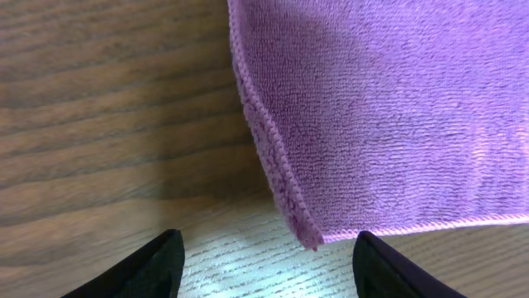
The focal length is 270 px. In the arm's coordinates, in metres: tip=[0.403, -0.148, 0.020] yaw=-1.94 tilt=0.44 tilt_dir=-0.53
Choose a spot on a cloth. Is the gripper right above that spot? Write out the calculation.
Cloth: at (384, 87)
Going straight down, the gripper lands at: (260, 222)
Error right in the image ≈ 0.056 m
Error up in the image ≈ 0.063 m
Image right, in the arm's axes = (cos(yaw), sin(yaw)) = (cos(-1.94), sin(-1.94)) = (-0.361, -0.933)
Image up, in the arm's axes = (-sin(yaw), cos(yaw)) = (0.933, -0.361)
Move = error right × image right + error up × image up = 0.056 × (-0.361, -0.933) + 0.063 × (0.933, -0.361) = (0.039, -0.075) m
Target = tip + move = (0.403, -0.148) + (0.039, -0.075) = (0.442, -0.223) m
Length of the move = √(0.039² + (-0.075)²) = 0.085 m
Lined up (within 0.02 m)? 0.085 ≥ 0.02, so no
